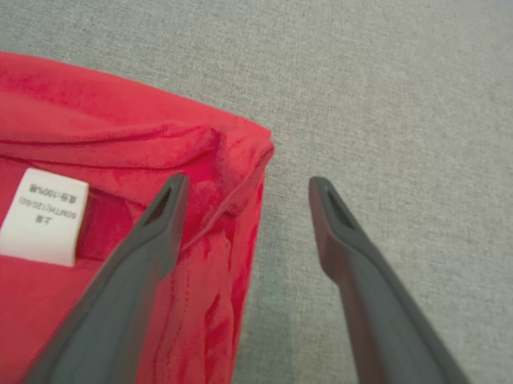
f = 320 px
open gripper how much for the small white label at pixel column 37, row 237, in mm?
24

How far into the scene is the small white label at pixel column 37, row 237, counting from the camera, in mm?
102

